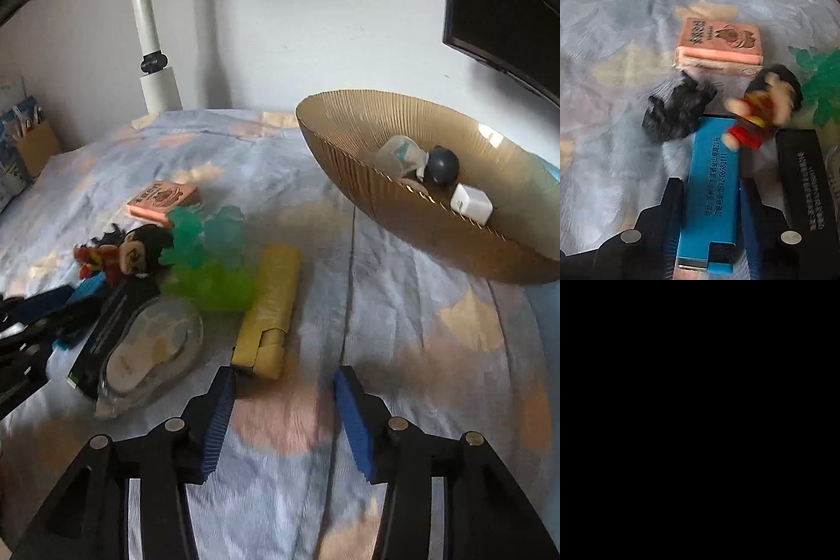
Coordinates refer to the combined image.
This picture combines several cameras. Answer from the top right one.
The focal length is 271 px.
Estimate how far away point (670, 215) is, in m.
0.09
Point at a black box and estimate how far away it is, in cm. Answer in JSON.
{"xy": [807, 179], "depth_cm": 12.3}
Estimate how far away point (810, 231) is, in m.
0.11
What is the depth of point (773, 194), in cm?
12.8
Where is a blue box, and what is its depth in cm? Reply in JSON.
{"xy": [712, 188], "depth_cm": 11.8}
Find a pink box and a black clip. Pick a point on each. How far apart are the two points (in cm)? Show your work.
Pink box: at (719, 46), depth ≈ 16.9 cm
Black clip: at (680, 109), depth ≈ 13.8 cm
Difference across the image ≈ 4.7 cm
Depth difference = 16.9 - 13.8 = 3.1 cm
Total distance = √(difference across the image² + depth difference²) = √(4.7² + 3.1²) = 5.6 cm
